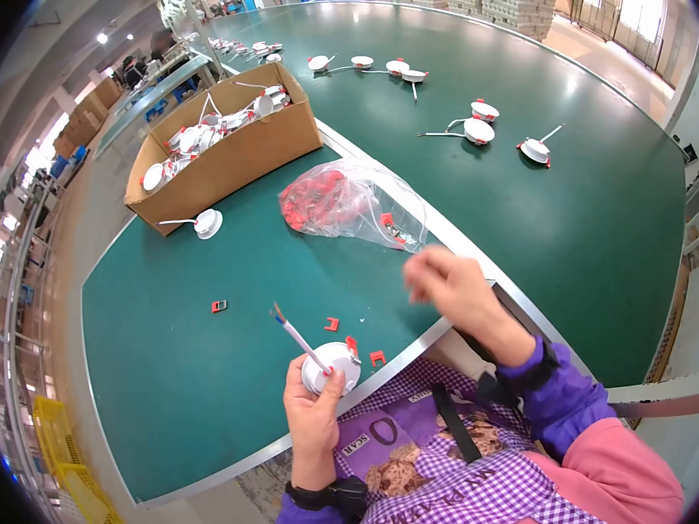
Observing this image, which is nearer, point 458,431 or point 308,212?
point 458,431

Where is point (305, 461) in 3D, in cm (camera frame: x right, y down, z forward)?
(-5.2, 22.0, 23.3)

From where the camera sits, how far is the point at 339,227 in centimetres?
44.0

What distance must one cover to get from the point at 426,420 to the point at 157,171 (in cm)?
77.6

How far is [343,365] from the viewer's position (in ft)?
0.925

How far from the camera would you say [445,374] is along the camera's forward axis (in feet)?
1.449

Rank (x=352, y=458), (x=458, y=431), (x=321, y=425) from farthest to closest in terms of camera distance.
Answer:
(x=352, y=458)
(x=458, y=431)
(x=321, y=425)

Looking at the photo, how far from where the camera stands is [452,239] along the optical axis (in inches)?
16.26

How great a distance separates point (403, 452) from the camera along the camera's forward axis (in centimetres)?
31.2

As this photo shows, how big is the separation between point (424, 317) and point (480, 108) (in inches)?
20.44

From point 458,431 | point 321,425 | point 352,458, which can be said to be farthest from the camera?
point 352,458

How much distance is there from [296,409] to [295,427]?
0.071 feet

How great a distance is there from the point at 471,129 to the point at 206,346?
0.687 meters

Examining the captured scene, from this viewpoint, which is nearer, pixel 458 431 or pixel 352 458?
pixel 458 431

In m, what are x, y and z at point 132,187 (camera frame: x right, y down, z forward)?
(-0.519, -0.171, 0.464)

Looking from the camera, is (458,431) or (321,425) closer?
(321,425)

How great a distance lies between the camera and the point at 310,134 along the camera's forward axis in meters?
0.504

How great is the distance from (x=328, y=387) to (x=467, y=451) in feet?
0.691

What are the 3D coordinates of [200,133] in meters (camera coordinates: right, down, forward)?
(-0.422, -0.355, 0.606)

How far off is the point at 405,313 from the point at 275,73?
0.747 metres

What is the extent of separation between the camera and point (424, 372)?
1.524ft

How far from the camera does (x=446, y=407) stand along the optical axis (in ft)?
1.196

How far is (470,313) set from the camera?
0.795ft
